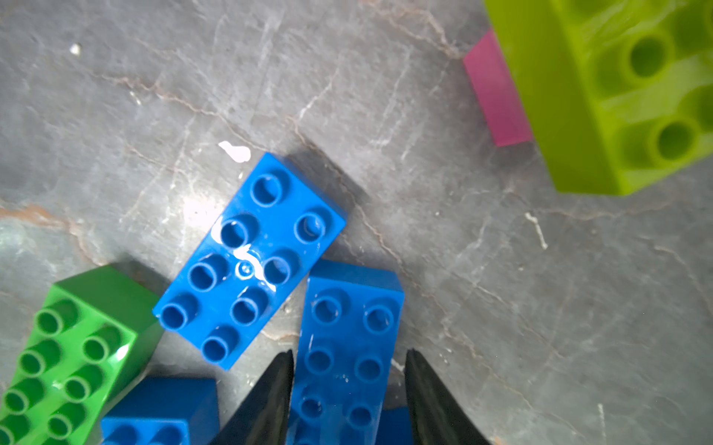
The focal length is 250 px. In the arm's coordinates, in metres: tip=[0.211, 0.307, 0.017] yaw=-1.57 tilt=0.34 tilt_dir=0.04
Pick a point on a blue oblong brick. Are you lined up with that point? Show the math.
Blue oblong brick: pixel (351, 327)
Spot straight below the gripper: (352, 364)
Gap right in the image ≈ 0.000 m
Gap up in the image ≈ 0.019 m
Image right, in the arm's axes = (cos(yaw), sin(yaw)) = (cos(-1.57), sin(-1.57)) = (0.001, -1.000)
Image up, in the arm's axes = (-sin(yaw), cos(yaw)) = (1.000, 0.001)
Move = gap right · image right + gap up · image up = 0.000 · (0.001, -1.000) + 0.019 · (1.000, 0.001) = (0.019, 0.000) m
New position = tip + move = (0.211, 0.307) + (0.019, 0.000) = (0.230, 0.307) m
Length of the move = √(0.019² + 0.000²) = 0.019 m
Lined up (within 0.02 m)? 0.019 < 0.02, so yes
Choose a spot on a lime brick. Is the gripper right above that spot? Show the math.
Lime brick: pixel (617, 96)
Spot straight below the gripper: (352, 364)
Gap right in the image ≈ 0.055 m
Gap up in the image ≈ 0.079 m
Image right, in the arm's axes = (cos(yaw), sin(yaw)) = (cos(-1.57), sin(-1.57)) = (0.001, -1.000)
Image up, in the arm's axes = (-sin(yaw), cos(yaw)) = (1.000, 0.001)
Move = gap right · image right + gap up · image up = 0.055 · (0.001, -1.000) + 0.079 · (1.000, 0.001) = (0.079, -0.055) m
New position = tip + move = (0.211, 0.307) + (0.079, -0.055) = (0.290, 0.252) m
Length of the move = √(0.079² + (-0.055)²) = 0.096 m
Lined up (within 0.02 m)? 0.096 ≥ 0.02, so no
